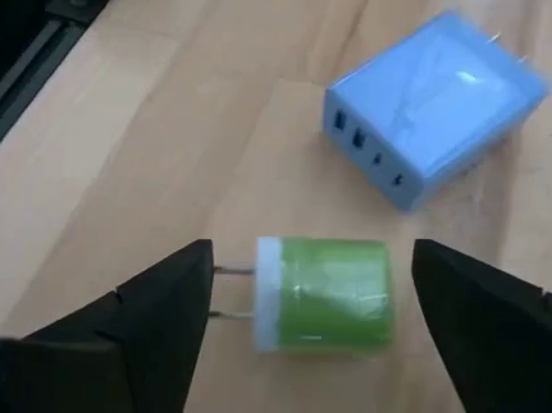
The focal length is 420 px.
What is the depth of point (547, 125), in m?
0.152
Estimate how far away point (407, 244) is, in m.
0.134
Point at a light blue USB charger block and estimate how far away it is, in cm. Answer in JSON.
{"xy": [430, 101], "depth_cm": 12.4}
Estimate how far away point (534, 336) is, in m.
0.062
